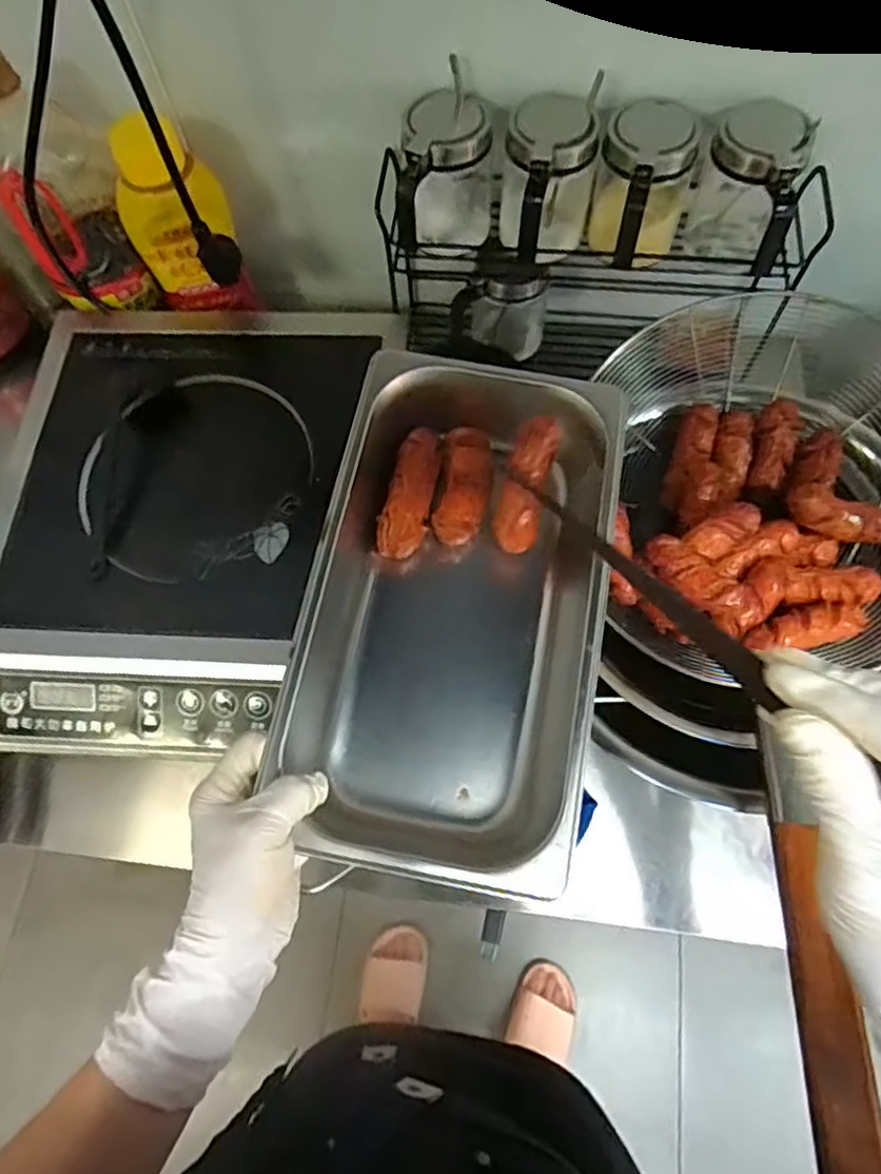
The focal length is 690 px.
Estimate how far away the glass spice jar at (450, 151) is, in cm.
58.2
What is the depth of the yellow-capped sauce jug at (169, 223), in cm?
65.6
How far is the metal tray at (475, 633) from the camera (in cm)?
44.6
